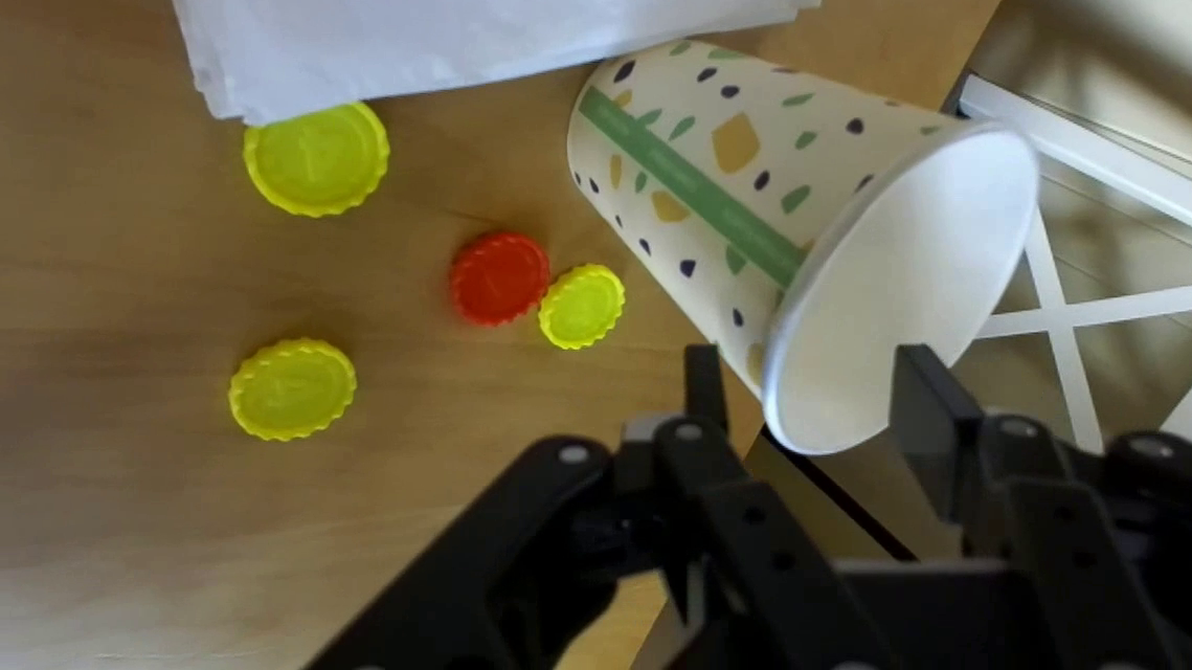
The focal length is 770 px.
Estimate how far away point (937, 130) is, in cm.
15.4
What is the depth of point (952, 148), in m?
0.152
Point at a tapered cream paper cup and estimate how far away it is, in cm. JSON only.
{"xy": [821, 207], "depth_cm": 15.2}
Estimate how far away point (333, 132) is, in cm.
18.3
